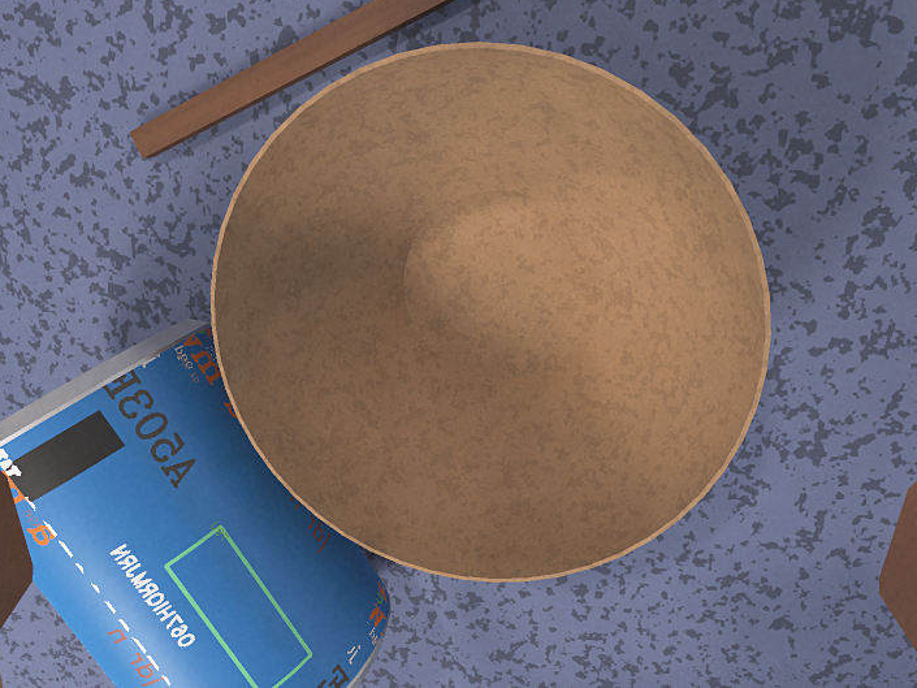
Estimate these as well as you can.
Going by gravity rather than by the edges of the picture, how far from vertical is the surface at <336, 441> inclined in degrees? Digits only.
26
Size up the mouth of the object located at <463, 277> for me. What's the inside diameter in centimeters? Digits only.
12
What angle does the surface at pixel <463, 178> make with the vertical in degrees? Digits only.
44
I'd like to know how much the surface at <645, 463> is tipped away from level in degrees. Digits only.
64
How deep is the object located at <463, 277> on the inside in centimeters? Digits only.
5
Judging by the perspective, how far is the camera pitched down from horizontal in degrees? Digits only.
69
